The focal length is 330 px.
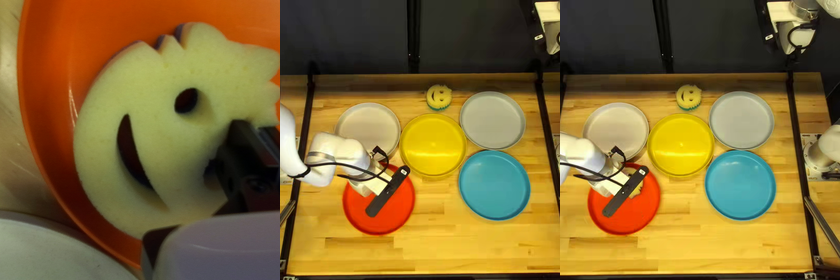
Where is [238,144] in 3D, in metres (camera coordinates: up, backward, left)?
(-0.002, -0.145, -0.043)

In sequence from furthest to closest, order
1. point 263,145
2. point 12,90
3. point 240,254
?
1. point 12,90
2. point 263,145
3. point 240,254

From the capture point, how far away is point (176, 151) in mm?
158

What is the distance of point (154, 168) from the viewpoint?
0.16 meters

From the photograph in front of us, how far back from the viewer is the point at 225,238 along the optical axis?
75mm

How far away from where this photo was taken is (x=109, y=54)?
17.4 centimetres

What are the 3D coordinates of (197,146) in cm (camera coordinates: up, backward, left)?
(-0.3, -15.8, -2.7)

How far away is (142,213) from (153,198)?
0.41 inches

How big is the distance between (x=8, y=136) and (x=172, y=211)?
0.10 meters

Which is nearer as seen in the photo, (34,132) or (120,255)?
(34,132)

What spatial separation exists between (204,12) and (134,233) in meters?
0.12

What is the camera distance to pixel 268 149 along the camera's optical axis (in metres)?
0.13

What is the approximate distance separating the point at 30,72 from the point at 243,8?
0.366ft

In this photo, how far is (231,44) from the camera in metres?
0.15

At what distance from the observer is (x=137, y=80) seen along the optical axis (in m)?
0.15

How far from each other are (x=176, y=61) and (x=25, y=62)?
0.07 m

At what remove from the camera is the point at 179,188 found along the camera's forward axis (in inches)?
6.46

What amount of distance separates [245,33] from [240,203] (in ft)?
0.33

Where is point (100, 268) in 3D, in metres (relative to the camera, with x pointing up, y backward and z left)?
(-0.089, -0.223, 0.028)

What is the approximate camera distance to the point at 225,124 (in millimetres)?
155

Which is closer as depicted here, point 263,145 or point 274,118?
point 263,145

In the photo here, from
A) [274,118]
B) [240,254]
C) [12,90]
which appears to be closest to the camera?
[240,254]

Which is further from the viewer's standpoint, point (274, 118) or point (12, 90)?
point (12, 90)
